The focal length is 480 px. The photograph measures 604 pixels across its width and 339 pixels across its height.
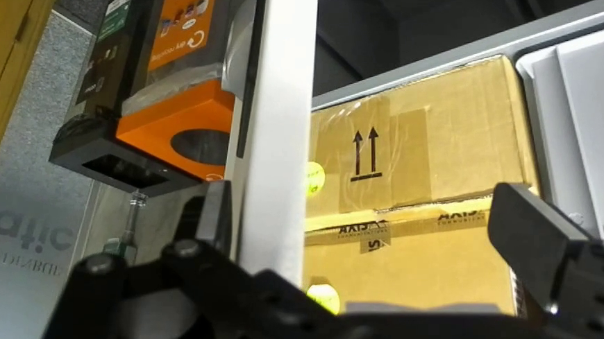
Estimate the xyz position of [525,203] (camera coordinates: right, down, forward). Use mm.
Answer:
(66, 10, 149)

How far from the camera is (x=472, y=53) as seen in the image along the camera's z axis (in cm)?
67.1

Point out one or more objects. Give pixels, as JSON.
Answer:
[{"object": "open cabinet door", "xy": [281, 99]}]

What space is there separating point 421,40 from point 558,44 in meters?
0.873

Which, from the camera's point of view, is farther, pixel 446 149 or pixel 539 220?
pixel 446 149

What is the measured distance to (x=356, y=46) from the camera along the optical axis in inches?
49.53

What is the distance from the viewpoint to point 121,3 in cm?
134.4

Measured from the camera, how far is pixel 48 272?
1.459 metres

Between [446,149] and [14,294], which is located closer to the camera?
[446,149]

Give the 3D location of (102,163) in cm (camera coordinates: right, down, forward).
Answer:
(-55.9, -1.6, 129.1)

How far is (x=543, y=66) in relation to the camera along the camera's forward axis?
0.626 metres

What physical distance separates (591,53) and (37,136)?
1.505 meters

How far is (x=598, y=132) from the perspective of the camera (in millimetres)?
559

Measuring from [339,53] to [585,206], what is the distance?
748 millimetres

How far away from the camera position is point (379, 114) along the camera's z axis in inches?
28.97

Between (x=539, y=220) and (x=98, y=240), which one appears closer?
(x=539, y=220)

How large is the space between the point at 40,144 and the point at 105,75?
0.468m

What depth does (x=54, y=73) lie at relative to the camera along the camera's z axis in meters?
1.562
